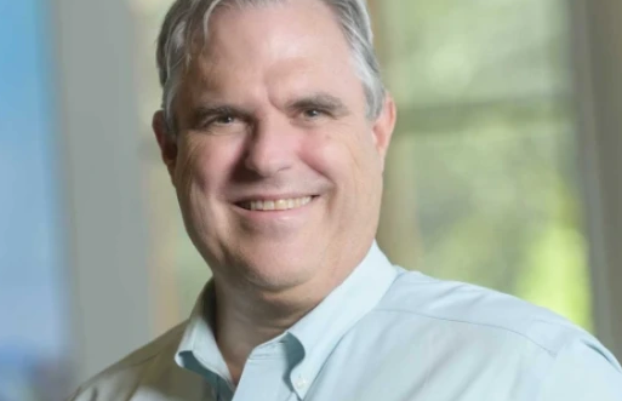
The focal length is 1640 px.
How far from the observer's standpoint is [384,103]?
70.5 inches

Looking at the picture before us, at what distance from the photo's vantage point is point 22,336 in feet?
15.5

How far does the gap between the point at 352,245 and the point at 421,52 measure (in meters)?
8.49

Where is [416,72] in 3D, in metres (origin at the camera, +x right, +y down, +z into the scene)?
(0.65, -0.79, 10.13)

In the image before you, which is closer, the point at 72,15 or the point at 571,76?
the point at 72,15

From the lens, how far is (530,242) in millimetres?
9786

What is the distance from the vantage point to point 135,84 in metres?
5.46

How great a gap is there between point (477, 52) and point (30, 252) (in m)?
5.58

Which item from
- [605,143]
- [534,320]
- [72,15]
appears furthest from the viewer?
[605,143]

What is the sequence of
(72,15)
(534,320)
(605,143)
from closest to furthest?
1. (534,320)
2. (72,15)
3. (605,143)

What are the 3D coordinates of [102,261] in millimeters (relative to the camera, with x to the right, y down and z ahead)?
(-661, 192, 5171)

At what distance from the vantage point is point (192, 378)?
72.2 inches

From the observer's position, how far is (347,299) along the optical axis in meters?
1.72

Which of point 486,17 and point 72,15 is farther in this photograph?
point 486,17

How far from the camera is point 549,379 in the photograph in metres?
1.55

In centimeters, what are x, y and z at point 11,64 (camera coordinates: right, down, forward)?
(-88, -40, 482)

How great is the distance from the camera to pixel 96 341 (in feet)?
16.8

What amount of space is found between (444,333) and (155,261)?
8.98 m

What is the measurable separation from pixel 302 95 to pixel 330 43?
0.06 meters

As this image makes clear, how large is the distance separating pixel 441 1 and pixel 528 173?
126 cm

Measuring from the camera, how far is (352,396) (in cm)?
165

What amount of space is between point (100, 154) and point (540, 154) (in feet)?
16.3

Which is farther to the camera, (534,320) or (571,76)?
(571,76)
